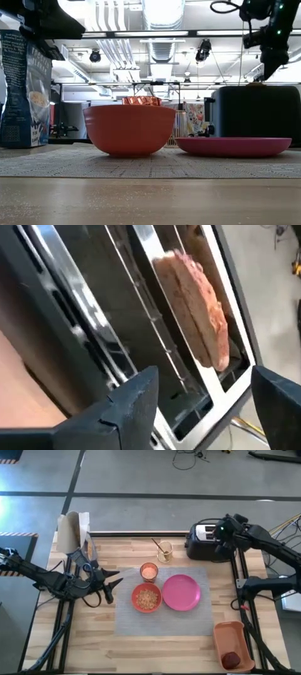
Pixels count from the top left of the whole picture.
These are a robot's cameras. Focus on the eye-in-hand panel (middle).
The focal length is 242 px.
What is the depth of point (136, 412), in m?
0.07
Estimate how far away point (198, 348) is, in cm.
15.5
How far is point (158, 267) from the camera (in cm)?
13.3
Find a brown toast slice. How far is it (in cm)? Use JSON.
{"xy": [193, 309], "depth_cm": 14.1}
